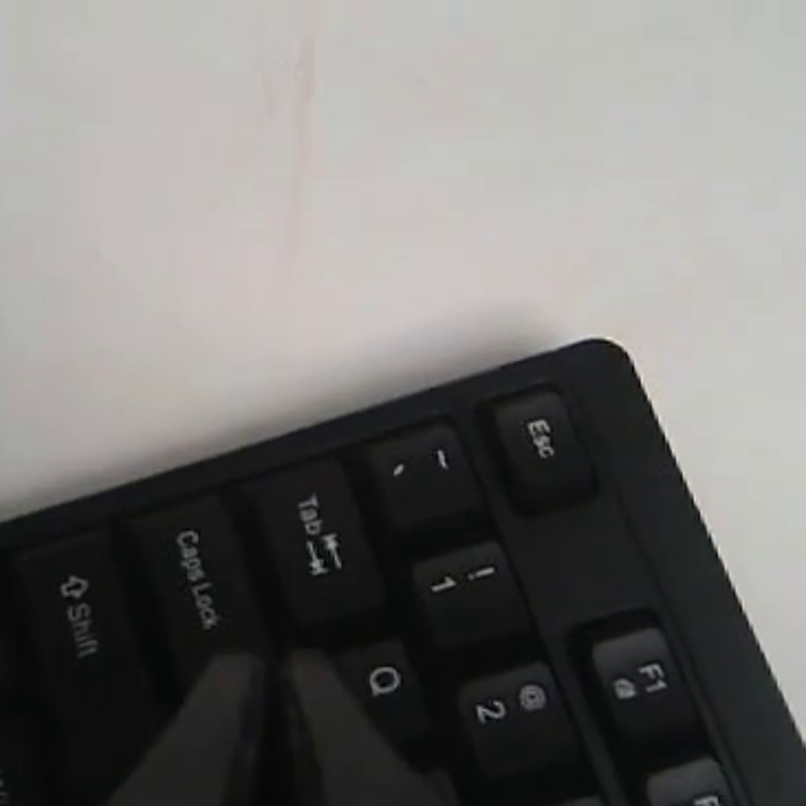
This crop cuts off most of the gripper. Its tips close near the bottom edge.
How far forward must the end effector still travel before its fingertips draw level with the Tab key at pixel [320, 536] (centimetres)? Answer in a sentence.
In the gripper's forward direction, the gap from the tips to the Tab key at pixel [320, 536] measures 5.2 centimetres.
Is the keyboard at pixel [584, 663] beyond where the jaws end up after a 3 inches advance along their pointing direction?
No.
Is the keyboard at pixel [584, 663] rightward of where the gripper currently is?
Yes.
